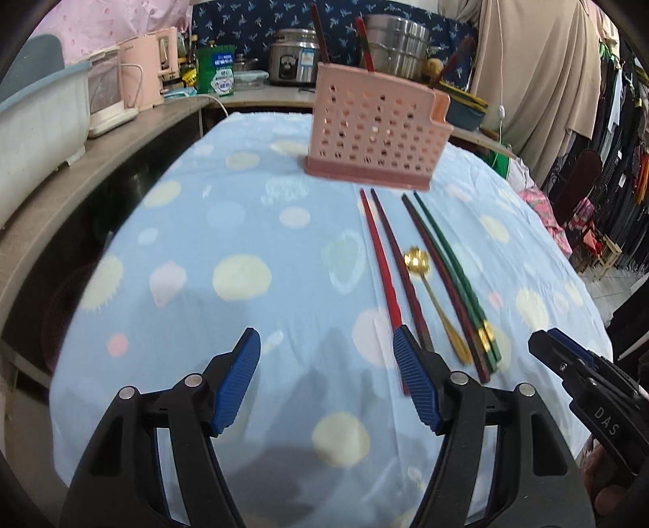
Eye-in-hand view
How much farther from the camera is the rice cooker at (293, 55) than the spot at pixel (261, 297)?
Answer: ~502 mm
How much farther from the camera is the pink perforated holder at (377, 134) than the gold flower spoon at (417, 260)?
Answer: ~48 mm
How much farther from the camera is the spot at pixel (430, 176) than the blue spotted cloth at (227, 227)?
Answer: ~97 mm
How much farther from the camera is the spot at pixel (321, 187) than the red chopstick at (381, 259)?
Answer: ~71 mm
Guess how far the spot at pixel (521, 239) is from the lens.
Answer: ~294 mm
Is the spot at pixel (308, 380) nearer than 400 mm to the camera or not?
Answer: yes
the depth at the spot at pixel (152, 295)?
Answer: ~161 mm
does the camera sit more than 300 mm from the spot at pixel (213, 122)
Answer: yes
